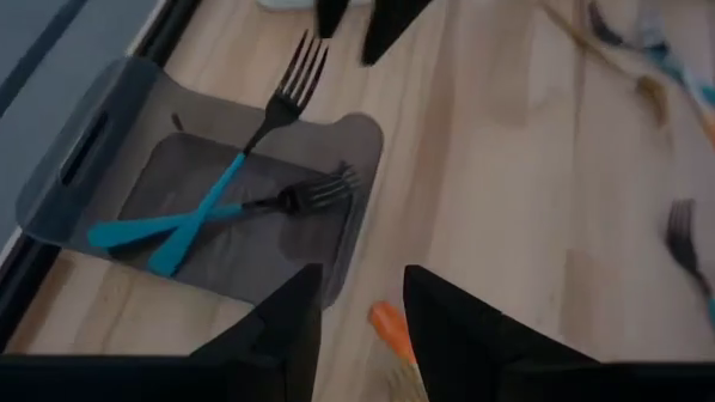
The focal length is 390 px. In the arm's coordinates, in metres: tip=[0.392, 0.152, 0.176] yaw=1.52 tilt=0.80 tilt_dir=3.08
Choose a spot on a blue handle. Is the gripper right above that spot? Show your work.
Blue handle: pixel (166, 259)
Spot straight below the gripper: (346, 357)
Offset right in the image ≈ -0.133 m
Offset up in the image ≈ 0.066 m
Image right, in the arm's axes = (cos(yaw), sin(yaw)) = (cos(1.52), sin(1.52)) = (0.051, 0.999)
Image up, in the arm's axes = (-sin(yaw), cos(yaw)) = (-0.999, 0.051)
Move = offset right * image right + offset up * image up = -0.133 * (0.051, 0.999) + 0.066 * (-0.999, 0.051) = (-0.073, -0.130) m
New position = tip + move = (0.392, 0.152) + (-0.073, -0.130) = (0.319, 0.022) m
Length of the move = sqrt((-0.073)^2 + (-0.130)^2) = 0.149 m
Lined up (within 0.02 m)? 0.149 >= 0.02, so no
